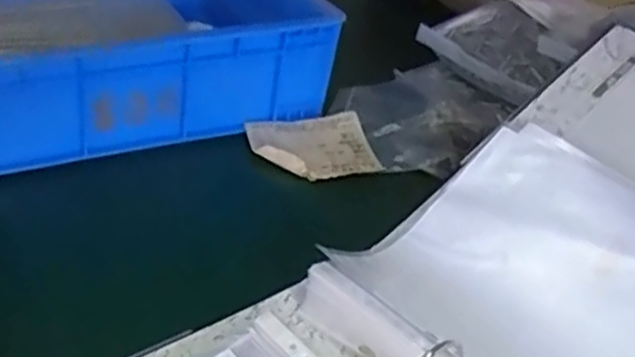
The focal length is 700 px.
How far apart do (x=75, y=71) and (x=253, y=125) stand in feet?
0.586

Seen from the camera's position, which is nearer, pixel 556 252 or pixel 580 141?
pixel 556 252

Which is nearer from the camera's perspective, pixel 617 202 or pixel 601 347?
pixel 601 347

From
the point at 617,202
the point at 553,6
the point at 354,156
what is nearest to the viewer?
the point at 617,202

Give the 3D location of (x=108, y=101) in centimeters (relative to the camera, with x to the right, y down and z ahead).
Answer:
(-17.9, -6.6, 58.6)

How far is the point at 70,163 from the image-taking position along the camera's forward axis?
1.867 ft

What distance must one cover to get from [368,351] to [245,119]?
0.294 metres

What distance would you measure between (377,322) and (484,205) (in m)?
0.144

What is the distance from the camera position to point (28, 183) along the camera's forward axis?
1.842ft

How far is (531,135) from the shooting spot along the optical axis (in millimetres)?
571

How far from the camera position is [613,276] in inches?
19.73

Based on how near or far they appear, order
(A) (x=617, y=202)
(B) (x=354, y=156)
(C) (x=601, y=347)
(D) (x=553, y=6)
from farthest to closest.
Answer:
(D) (x=553, y=6) → (B) (x=354, y=156) → (A) (x=617, y=202) → (C) (x=601, y=347)

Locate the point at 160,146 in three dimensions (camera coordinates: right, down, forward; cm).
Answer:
(-14.1, -2.8, 61.7)

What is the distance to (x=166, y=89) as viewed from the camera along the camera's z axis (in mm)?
600

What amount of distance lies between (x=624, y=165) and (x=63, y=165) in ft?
1.419

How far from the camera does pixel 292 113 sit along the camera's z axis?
2.258 feet

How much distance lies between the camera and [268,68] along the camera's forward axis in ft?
2.106

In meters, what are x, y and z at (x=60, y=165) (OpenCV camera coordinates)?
(-0.216, -0.012, 0.566)

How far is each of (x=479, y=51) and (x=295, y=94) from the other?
0.582 ft

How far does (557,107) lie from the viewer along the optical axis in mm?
596

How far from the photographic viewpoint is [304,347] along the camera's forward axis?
450 mm

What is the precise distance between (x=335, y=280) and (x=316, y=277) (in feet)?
0.048

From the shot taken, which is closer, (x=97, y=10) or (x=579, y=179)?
(x=579, y=179)
